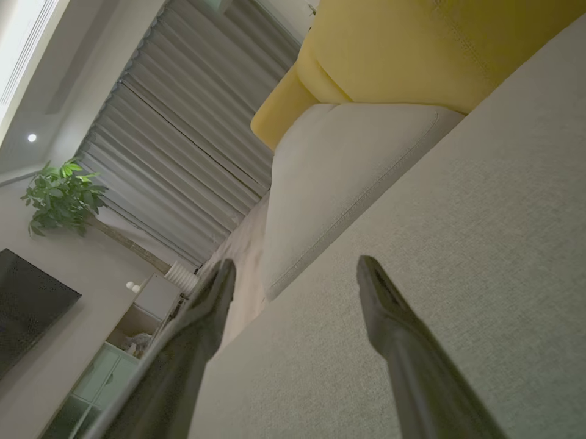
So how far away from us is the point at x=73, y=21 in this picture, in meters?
2.656 meters
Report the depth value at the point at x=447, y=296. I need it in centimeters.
21.9 centimeters
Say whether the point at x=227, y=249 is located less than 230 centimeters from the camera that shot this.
no
